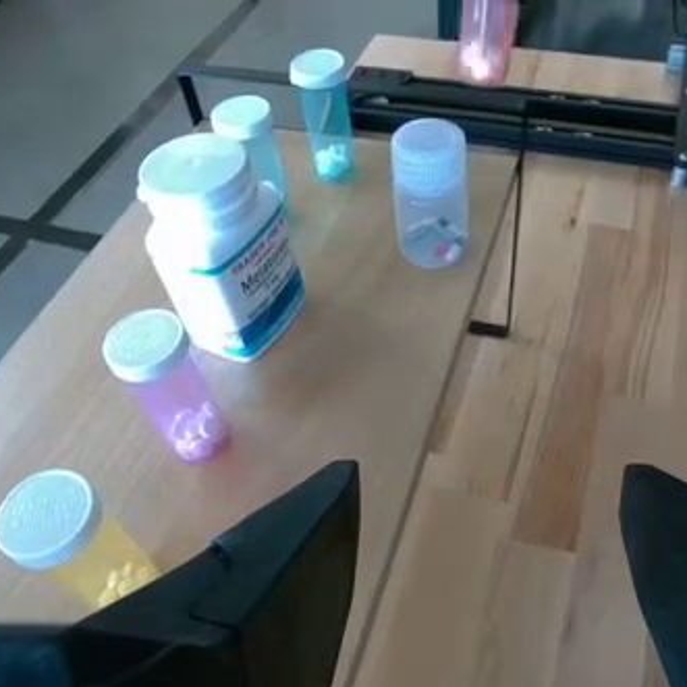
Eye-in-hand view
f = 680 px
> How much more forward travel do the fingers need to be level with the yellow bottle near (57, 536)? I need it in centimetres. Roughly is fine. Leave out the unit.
6
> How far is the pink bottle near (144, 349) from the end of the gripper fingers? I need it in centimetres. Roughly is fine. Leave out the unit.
15
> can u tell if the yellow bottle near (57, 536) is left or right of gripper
left
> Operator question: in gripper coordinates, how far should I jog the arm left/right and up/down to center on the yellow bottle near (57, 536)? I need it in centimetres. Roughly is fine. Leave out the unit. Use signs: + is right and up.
-11, -4
